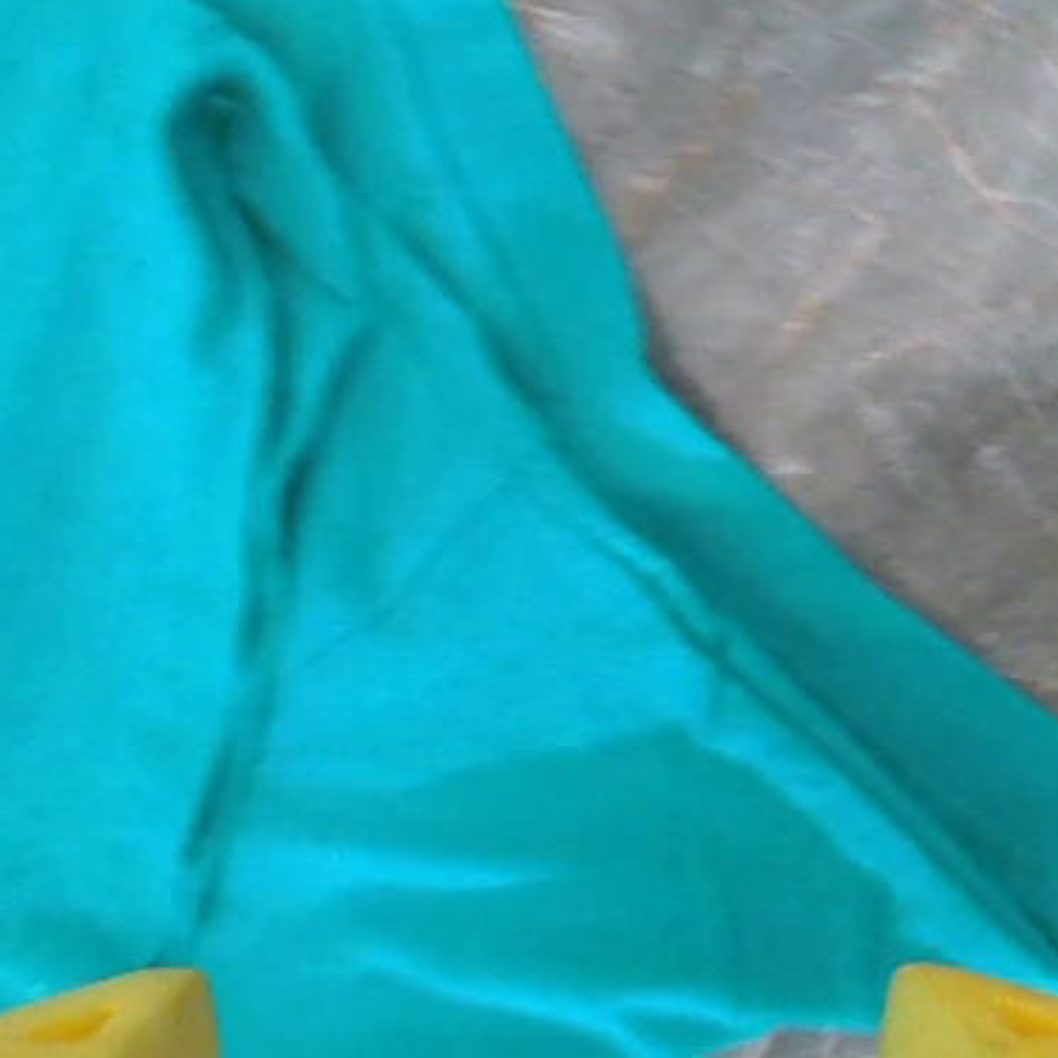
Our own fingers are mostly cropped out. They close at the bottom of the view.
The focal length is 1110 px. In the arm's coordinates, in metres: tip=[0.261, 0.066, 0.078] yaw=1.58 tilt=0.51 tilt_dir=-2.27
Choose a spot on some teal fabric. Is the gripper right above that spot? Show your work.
Teal fabric: pixel (188, 546)
Where the gripper would land: (727, 808)
Error right in the picture ≈ -0.087 m
Error up in the picture ≈ 0.034 m
Picture right, in the arm's axes = (cos(yaw), sin(yaw)) = (cos(1.58), sin(1.58)) = (-0.009, 1.000)
Picture up, in the arm's axes = (-sin(yaw), cos(yaw)) = (-1.000, -0.009)
Move = error right * picture right + error up * picture up = -0.087 * (-0.009, 1.000) + 0.034 * (-1.000, -0.009) = (-0.033, -0.087) m
Target = tip + move = (0.261, 0.066) + (-0.033, -0.087) = (0.228, -0.021) m
Distance to move = sqrt((-0.033)^2 + (-0.087)^2) = 0.093 m
Lined up (within 0.02 m)? 0.093 >= 0.02, so no
